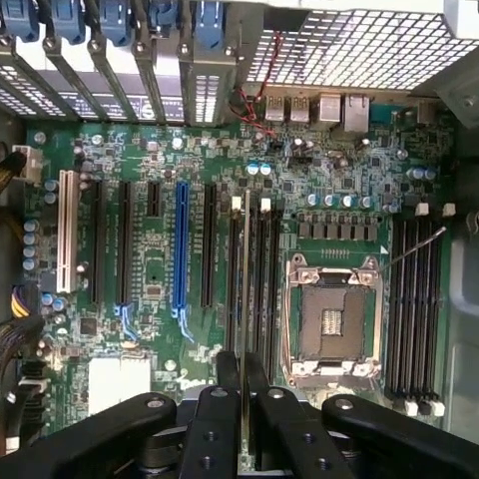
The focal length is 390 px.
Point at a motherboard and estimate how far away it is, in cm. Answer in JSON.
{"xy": [151, 298], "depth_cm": 29.2}
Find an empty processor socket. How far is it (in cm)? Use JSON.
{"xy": [331, 319], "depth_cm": 29.6}
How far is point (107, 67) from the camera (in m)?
0.20
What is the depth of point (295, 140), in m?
0.28
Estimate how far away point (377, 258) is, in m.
0.30
